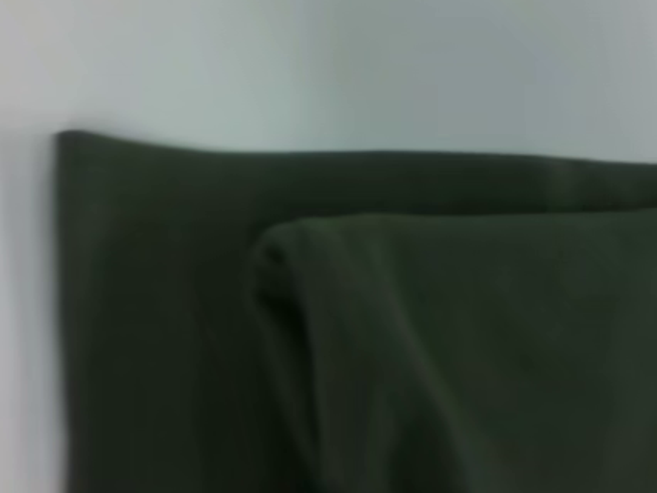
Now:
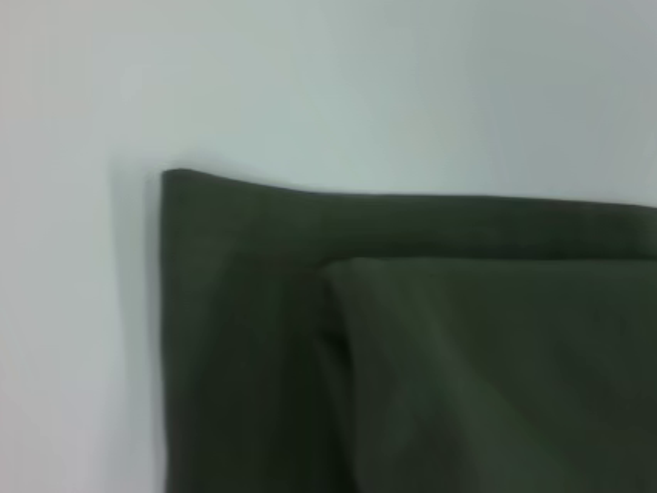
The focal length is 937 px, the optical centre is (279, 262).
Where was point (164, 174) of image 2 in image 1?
[56, 137]
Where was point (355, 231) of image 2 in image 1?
[263, 193]
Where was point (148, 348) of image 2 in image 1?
[48, 327]
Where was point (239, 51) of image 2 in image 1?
[130, 2]
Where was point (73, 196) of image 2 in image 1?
out of view
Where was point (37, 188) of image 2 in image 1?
out of view
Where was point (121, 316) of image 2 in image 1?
[15, 294]
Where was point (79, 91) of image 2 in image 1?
out of view
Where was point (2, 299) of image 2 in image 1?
out of view
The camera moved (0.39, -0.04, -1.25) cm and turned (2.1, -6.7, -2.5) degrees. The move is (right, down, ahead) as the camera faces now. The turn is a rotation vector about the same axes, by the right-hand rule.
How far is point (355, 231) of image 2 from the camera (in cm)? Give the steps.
In image 1: (263, 193)
Lens distortion: small
With the camera's turn undone = (263, 193) rotated by (-2.1, 6.7, 2.5) degrees = (375, 229)
Parallax in x = 375 - 355 = 20 px
Pixels from centre = 375 - 279 = 96 px
Depth = (focal length · move right - pixels from centre · move ahead) / parallax = (937 · 0.39 - 96 · (-1.25)) / 20 = (365.43 - (-120)) / 20 = 485.43 / 20 = 24.3 cm
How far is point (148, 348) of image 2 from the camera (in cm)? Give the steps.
In image 1: (48, 327)
Lens distortion: small
With the camera's turn undone = (48, 327) rotated by (-2.1, 6.7, 2.5) degrees = (158, 352)
Parallax in x = 158 - 148 = 10 px
Pixels from centre = 158 - 279 = -121 px
Depth = (focal length · move right - pixels from centre · move ahead) / parallax = (937 · 0.39 - (-121) · (-1.25)) / 10 = (365.43 - 151.25) / 10 = 214.18 / 10 = 21.4 cm
